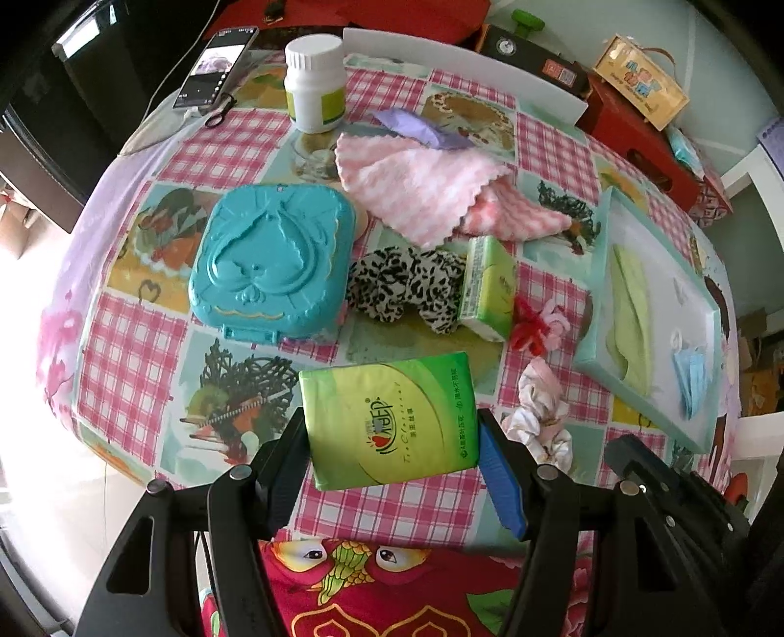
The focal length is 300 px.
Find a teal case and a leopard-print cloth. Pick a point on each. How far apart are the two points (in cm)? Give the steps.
Teal case: pixel (270, 268), depth: about 12.4 cm
Leopard-print cloth: pixel (387, 280), depth: about 18.6 cm
Offset in the image plane: about 5.2 cm
Depth offset = 18.6 - 12.4 = 6.2 cm
Total distance = sqrt(offset in the image plane^2 + depth offset^2) = sqrt(5.2^2 + 6.2^2) = 8.1 cm
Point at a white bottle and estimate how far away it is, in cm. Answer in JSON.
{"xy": [314, 83], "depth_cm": 18.5}
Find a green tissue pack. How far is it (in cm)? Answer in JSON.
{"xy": [382, 423], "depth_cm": 10.1}
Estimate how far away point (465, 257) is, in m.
0.229
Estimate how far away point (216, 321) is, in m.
0.124
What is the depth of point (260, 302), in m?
0.124
